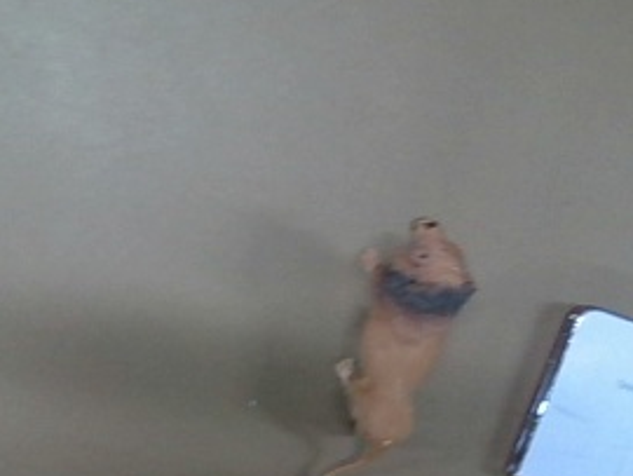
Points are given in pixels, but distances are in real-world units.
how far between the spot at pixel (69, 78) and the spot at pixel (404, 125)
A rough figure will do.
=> 14 cm
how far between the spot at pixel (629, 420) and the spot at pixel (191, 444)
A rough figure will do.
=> 20 cm
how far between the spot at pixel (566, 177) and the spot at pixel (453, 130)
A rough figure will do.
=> 6 cm
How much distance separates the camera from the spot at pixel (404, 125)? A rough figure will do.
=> 41 cm
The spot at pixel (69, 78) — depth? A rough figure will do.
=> 38 cm
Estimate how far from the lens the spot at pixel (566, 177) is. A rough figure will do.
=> 42 cm
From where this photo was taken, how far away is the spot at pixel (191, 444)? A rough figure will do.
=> 40 cm
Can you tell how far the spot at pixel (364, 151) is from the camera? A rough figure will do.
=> 41 cm
